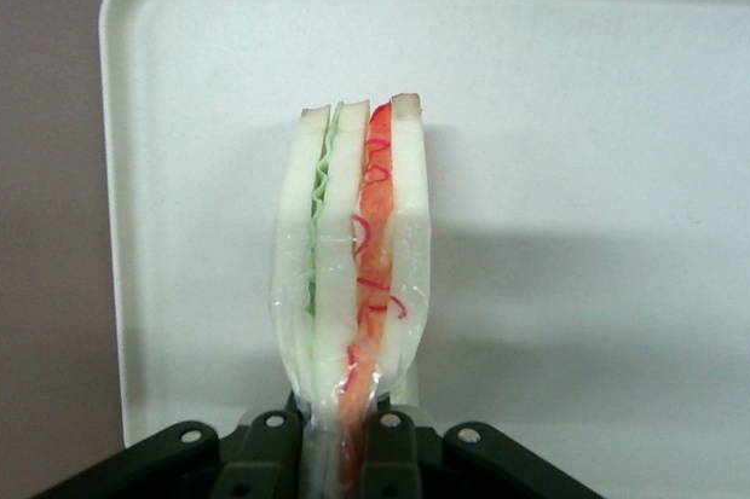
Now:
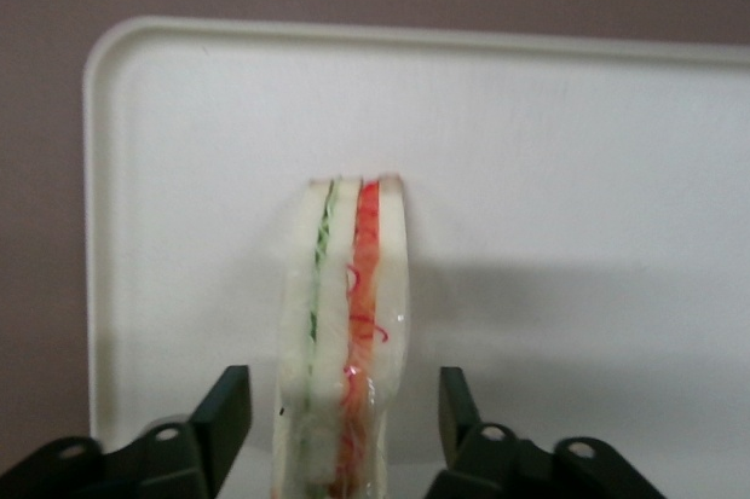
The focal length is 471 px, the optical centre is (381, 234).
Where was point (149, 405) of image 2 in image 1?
[178, 364]
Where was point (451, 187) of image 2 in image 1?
[493, 134]
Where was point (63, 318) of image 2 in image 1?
[88, 275]
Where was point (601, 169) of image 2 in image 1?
[657, 112]
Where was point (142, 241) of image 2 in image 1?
[165, 194]
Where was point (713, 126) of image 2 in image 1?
out of view
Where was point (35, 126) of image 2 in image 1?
[50, 73]
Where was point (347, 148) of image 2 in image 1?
[381, 91]
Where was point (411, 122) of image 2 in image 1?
[450, 63]
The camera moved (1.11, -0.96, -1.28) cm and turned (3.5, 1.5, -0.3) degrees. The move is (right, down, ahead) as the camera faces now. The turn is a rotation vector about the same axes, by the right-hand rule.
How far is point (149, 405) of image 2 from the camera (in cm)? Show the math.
Match in image 1: (178, 364)
Lens distortion: small
Without the rotation = (178, 364) rotated by (-3.5, -1.5, 0.3) degrees = (158, 396)
Parallax in x = 158 - 149 = 9 px, too small to triangulate
Estimated depth ≈ 24.5 cm
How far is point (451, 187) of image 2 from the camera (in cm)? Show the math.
Match in image 1: (493, 134)
Lens distortion: small
Without the rotation = (493, 134) rotated by (-3.5, -1.5, 0.3) degrees = (479, 165)
Parallax in x = 479 - 451 = 28 px
Pixels from centre = 479 - 381 = 98 px
Depth = (focal length * move right - pixels from centre * move ahead) / parallax = (471 * 1.11 - 98 * (-1.28)) / 28 = (522.81 - (-125.44)) / 28 = 648.25 / 28 = 23.2 cm
